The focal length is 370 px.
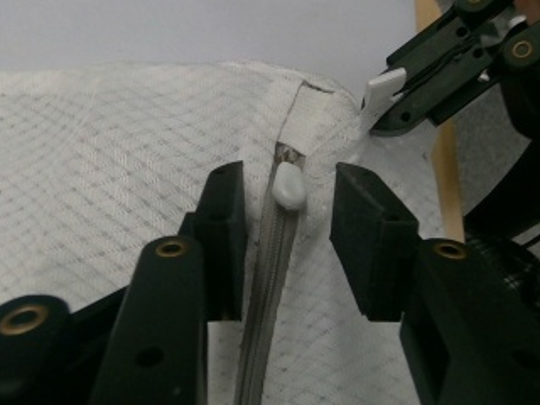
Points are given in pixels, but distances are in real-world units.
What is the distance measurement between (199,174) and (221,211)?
74 millimetres

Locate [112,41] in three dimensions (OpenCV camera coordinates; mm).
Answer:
(-88, -90, 202)

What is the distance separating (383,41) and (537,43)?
135 millimetres

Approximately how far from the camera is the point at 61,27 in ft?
0.653

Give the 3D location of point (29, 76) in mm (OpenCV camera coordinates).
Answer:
(-124, -65, 185)

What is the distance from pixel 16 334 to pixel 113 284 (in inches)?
3.76

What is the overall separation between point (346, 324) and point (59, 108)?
0.551 ft

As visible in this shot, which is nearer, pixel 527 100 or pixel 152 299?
pixel 152 299

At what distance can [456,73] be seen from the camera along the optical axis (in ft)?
0.394

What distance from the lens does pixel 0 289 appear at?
14.3 cm

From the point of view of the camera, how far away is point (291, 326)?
0.475 ft

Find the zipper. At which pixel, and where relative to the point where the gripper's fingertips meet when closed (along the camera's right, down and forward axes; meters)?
(267, 279), offset (-0.009, 0.018, 0.003)

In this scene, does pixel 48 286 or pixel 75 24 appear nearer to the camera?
pixel 48 286

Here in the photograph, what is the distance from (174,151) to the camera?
15.8cm

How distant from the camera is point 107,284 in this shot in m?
0.145

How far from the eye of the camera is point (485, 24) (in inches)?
4.77

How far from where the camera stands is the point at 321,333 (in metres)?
0.145

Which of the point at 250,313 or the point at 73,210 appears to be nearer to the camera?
the point at 250,313
